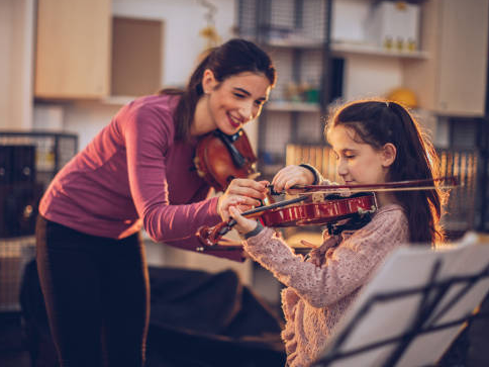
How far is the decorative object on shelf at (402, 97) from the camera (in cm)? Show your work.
Opposite edges: (388, 92), (418, 105)
True span ≈ 24.5 cm
Apparent span = √((418 - 388)² + (105 - 92)²) = 33 px
Focal length ≈ 610 px
Depth = focal length · true span / apparent span = 610 · 24.5 / 33 = 452.9 cm
